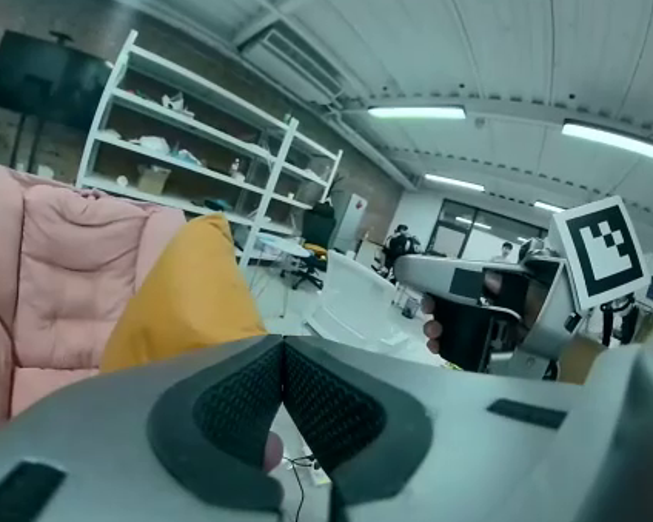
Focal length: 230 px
the spot at 257,162 z distance from camera (metres) = 3.03
the spot at 345,25 range from camera (metres) = 1.63
depth of the spot at 367,85 (metres) = 2.70
the spot at 424,111 or the spot at 193,261 in front = spot at 193,261
the spot at 362,293 camera range (metres) = 1.23
the spot at 472,96 observed depth (metres) = 2.17
